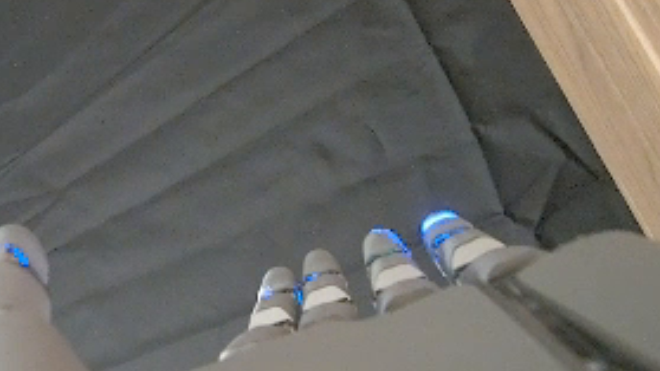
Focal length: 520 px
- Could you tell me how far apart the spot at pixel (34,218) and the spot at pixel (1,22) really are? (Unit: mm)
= 311
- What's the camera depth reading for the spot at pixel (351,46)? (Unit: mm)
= 688
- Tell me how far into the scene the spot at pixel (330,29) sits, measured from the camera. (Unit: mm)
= 689
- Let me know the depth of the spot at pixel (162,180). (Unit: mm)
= 746
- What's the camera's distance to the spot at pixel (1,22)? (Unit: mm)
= 767
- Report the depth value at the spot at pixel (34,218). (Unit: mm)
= 774
